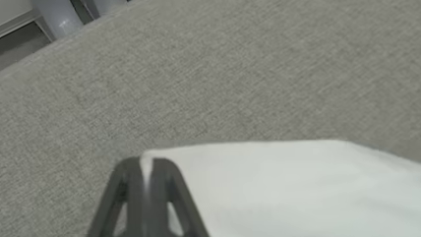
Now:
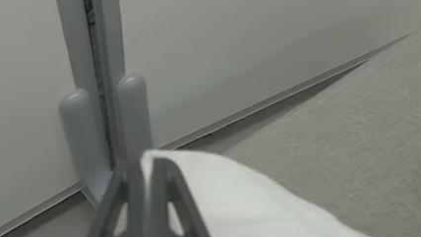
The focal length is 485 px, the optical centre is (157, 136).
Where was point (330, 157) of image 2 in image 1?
out of view
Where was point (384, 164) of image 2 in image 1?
out of view
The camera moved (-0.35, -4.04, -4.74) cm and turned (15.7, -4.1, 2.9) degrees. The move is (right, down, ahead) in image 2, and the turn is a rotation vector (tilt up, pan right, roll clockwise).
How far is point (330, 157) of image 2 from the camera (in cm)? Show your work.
In image 1: out of view, so can't triangulate
Estimated depth ~ 32.7 cm
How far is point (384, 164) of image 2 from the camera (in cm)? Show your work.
In image 1: out of view, so can't triangulate
Estimated depth ~ 32.0 cm
